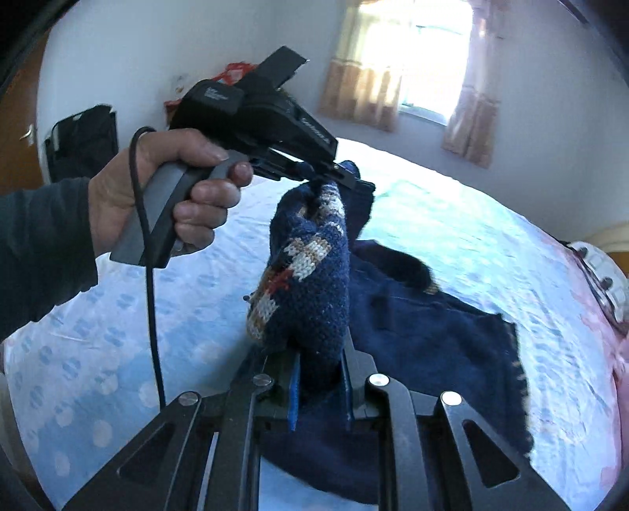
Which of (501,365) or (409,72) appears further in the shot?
(409,72)

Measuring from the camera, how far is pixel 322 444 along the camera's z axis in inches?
5.86

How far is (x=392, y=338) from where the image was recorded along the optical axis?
23.2 centimetres

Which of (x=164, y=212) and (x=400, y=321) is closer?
(x=164, y=212)

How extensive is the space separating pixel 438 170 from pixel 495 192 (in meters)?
0.521

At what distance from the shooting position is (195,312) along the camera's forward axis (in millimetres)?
238

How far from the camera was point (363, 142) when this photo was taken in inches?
75.04

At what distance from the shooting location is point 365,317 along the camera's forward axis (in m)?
0.253

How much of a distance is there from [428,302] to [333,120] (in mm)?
2173

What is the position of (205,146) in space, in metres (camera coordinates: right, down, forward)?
(-0.071, -0.079, 0.127)

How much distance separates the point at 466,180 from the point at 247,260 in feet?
6.392

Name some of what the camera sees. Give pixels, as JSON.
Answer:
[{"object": "navy sweater", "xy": [315, 291]}]

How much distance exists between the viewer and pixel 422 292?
299 mm

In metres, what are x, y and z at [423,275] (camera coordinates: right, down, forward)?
(0.146, 0.008, 0.312)

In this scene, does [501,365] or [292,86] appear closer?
[501,365]

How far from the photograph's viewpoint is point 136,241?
11.5 centimetres

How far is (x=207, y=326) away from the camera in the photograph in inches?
9.01

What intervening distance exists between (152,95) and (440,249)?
2263mm
